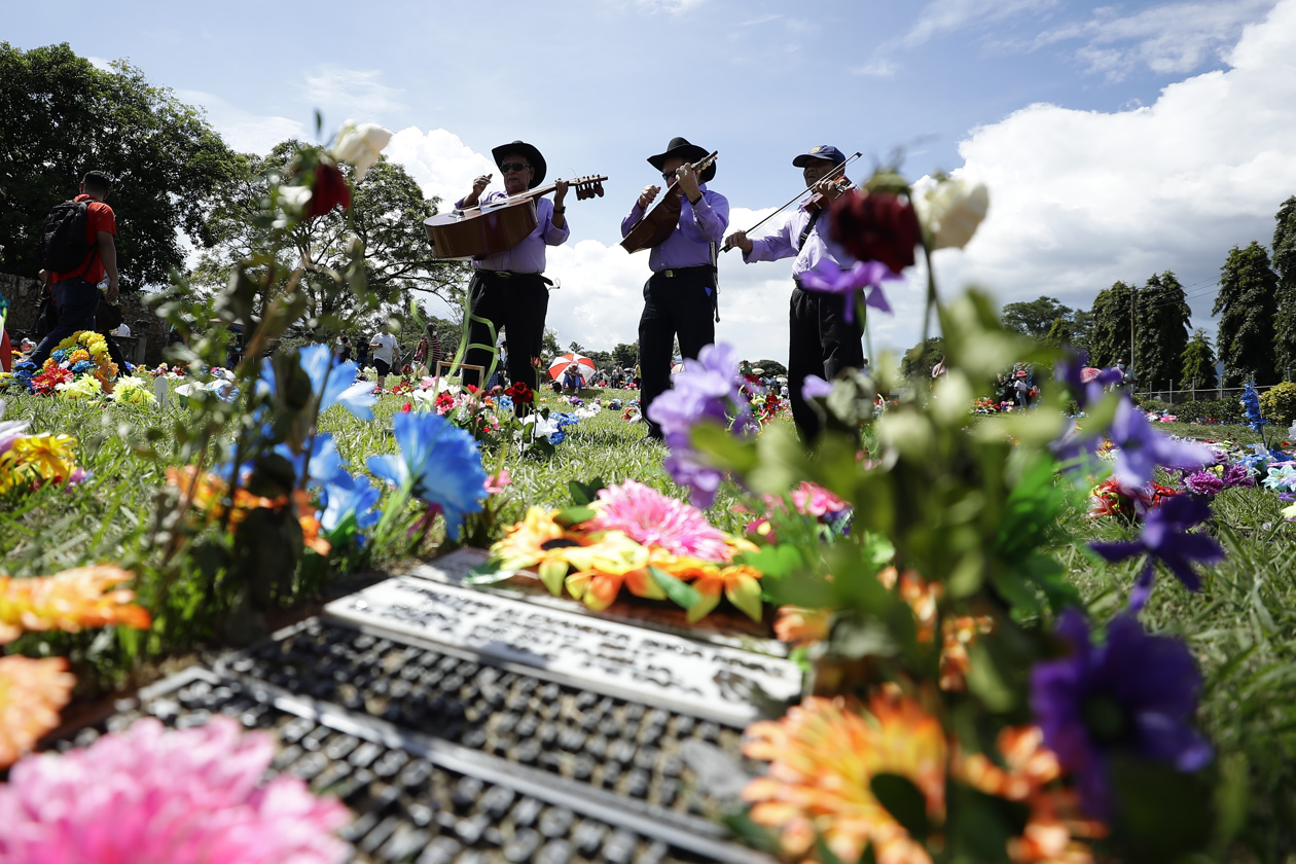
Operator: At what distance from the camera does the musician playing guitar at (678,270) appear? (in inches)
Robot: It's about 181.8 in away.
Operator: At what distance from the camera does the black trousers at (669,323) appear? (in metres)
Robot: Its depth is about 4.737 m.
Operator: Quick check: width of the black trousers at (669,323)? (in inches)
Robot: 17.8 in wide.
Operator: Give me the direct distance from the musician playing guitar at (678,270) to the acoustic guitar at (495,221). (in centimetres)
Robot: Around 108.0 cm.
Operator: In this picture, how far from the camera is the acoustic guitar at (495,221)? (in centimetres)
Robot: Roughly 443.9 cm from the viewpoint.
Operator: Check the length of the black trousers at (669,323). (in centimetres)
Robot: It's 101.7 cm long.
